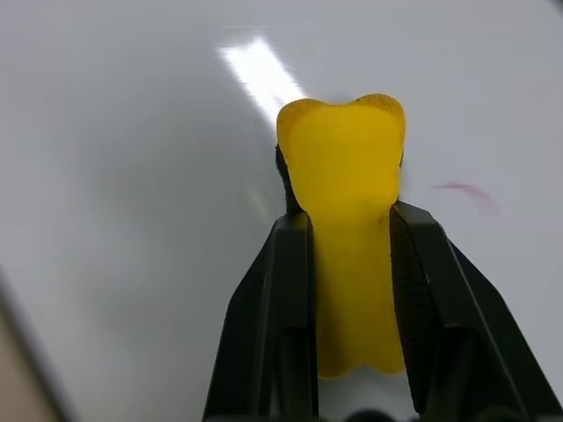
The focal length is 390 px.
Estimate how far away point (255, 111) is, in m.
0.123
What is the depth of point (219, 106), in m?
0.123
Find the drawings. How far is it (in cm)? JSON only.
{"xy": [470, 192], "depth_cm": 11.8}
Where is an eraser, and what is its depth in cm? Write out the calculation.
Position in the image: (343, 243)
Endpoints: (340, 104), (356, 367)
Span in pixels = √((356 − 340)² + (367 − 104)²) = 263 px
Real span ≈ 6.4 cm
Distance from the camera = focal length × real span / span in pixels = 390 × 6.4 / 263 = 9.5 cm
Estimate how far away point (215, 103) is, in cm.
12.3
